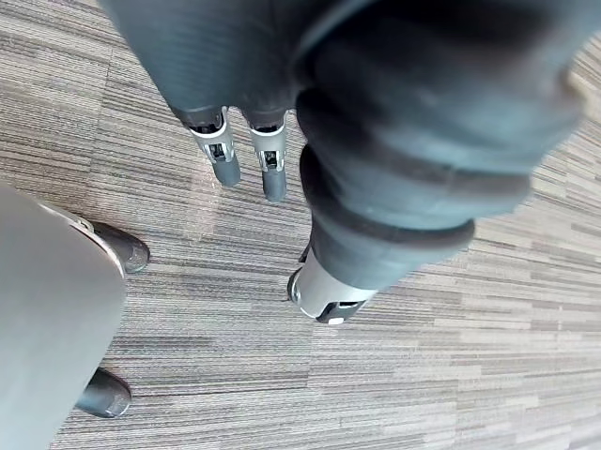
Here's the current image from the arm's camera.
(1) From the camera, how far is the point at x=230, y=392?
Options: 123.3 cm | 82.7 cm | 55.5 cm | 37.2 cm
Solution: 55.5 cm
(2) distance from camera to the point at x=325, y=271?
Options: 6.6 cm | 11.2 cm | 2.2 cm | 3.8 cm
Solution: 11.2 cm
(3) Please tell me the depth of the point at x=341, y=270 as seen from the camera.
Options: 10.2 cm | 5.0 cm
Solution: 10.2 cm
(4) How much distance separates the camera from the point at x=85, y=290?
Options: 30.6 cm | 57.2 cm | 106.8 cm | 16.4 cm
Solution: 16.4 cm
(5) Q: distance between the point at x=325, y=271 and the point at x=341, y=270?
Solution: 1.1 cm
(6) Pick the farther one: the point at x=53, y=199 or the point at x=387, y=357.
Options: the point at x=53, y=199 | the point at x=387, y=357
Solution: the point at x=387, y=357
(7) What is the distance between the camera and the point at x=75, y=31?
Options: 28.6 cm | 46.5 cm | 17.6 cm
Solution: 46.5 cm
(8) Using depth, how far is the point at x=53, y=199 from the point at x=85, y=290?
Options: 41.7 cm | 76.5 cm | 22.7 cm
Solution: 41.7 cm
